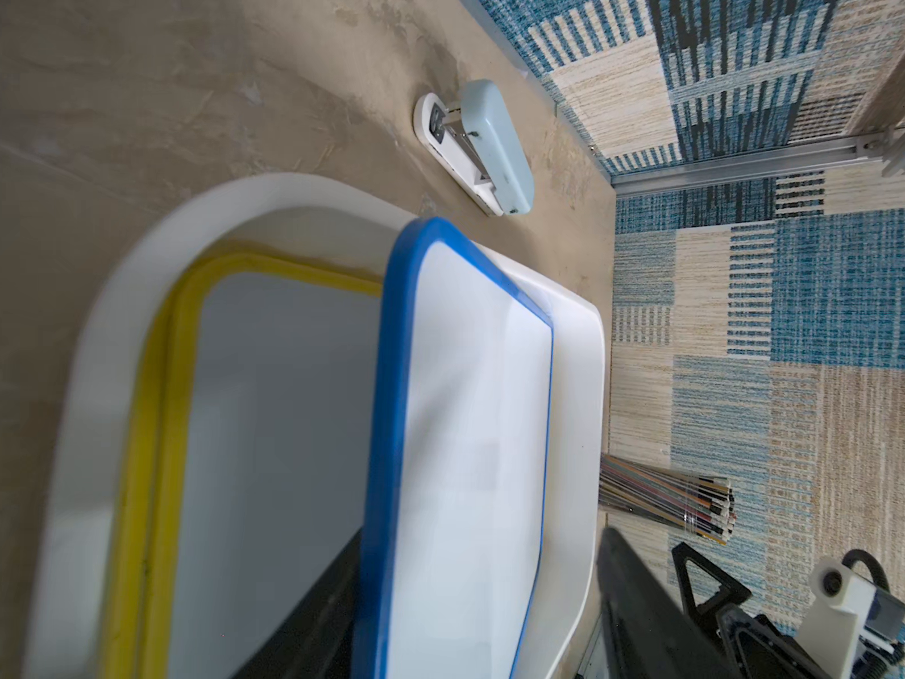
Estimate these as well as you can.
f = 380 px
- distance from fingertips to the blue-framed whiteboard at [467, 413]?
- approx 1.5 inches
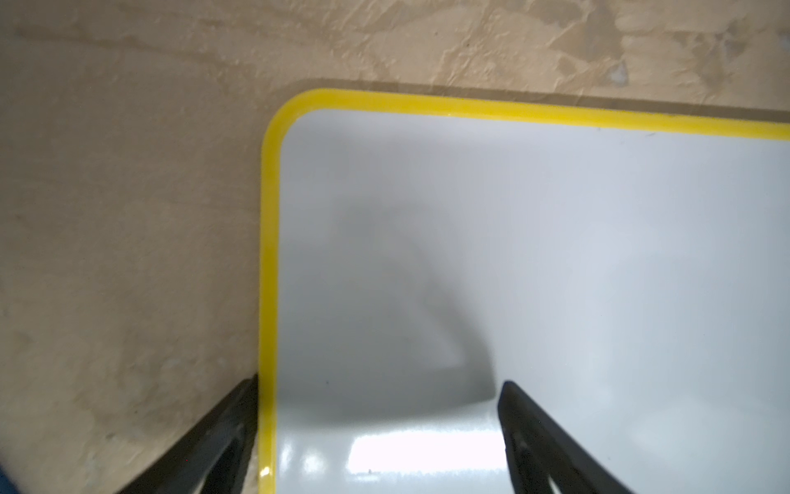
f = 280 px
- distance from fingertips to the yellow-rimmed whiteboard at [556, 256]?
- approx 2.9 inches
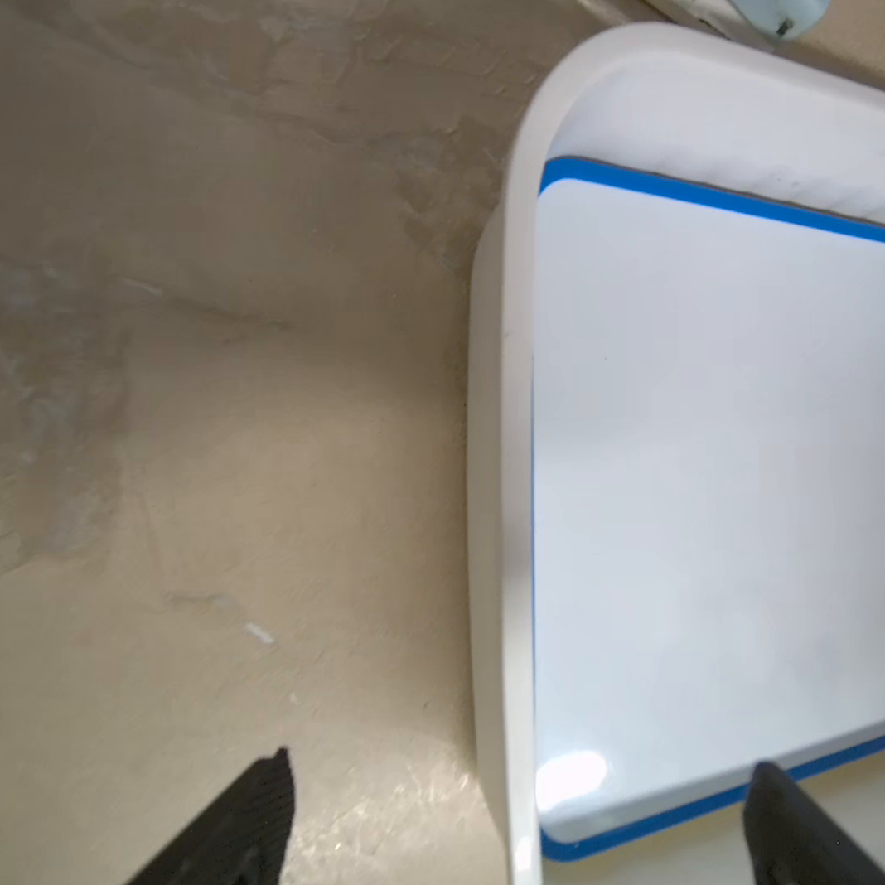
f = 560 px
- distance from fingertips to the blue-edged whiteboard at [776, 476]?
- approx 6.8 inches
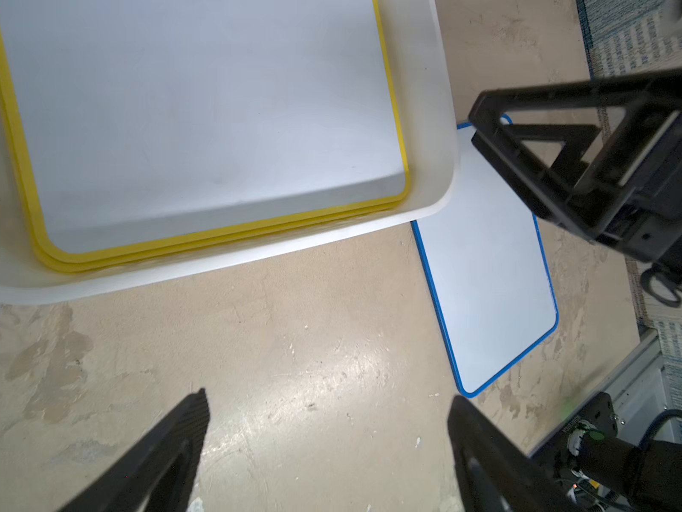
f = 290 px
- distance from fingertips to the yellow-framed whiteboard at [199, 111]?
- approx 9.2 inches
